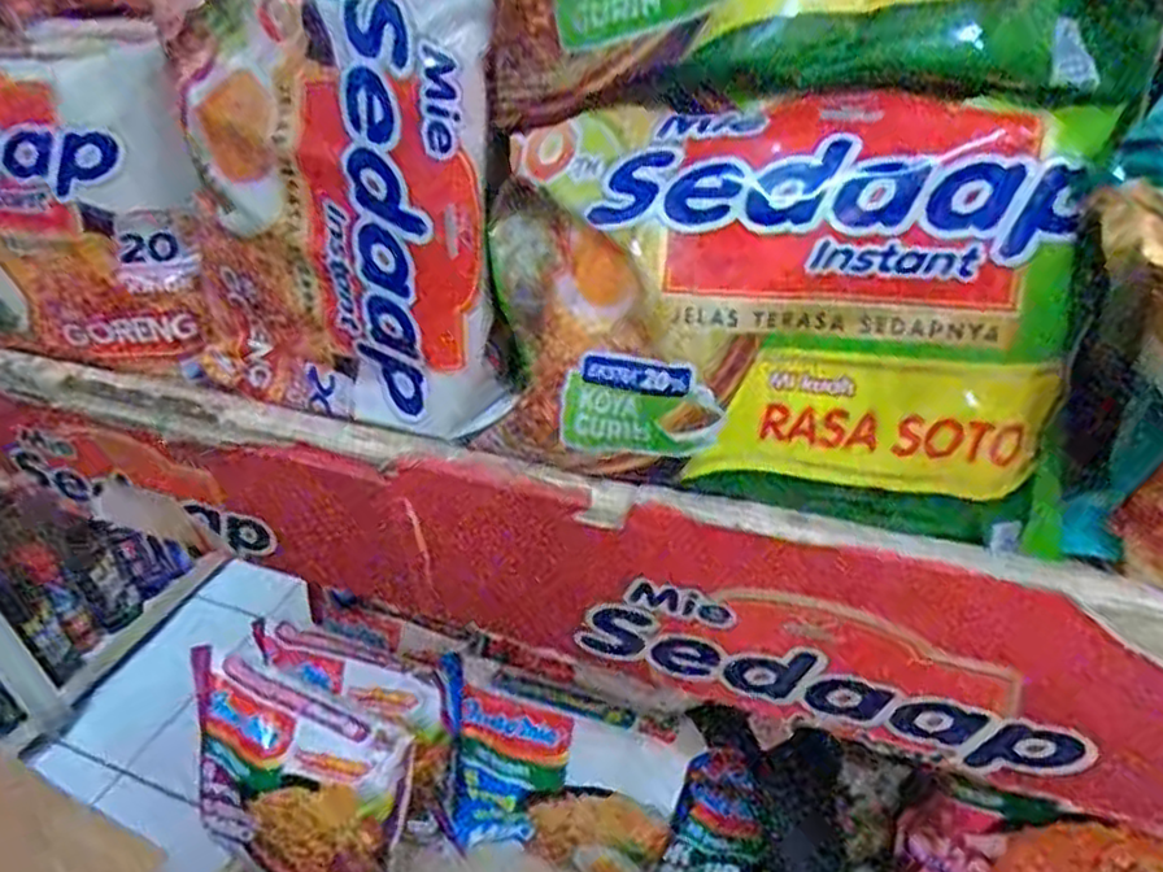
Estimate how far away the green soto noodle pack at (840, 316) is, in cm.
19.9
